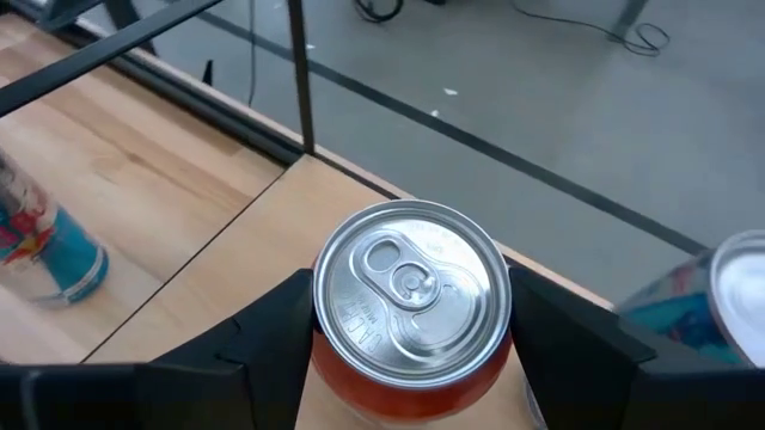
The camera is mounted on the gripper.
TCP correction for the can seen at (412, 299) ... left 0.2 centimeters / down 0.2 centimeters
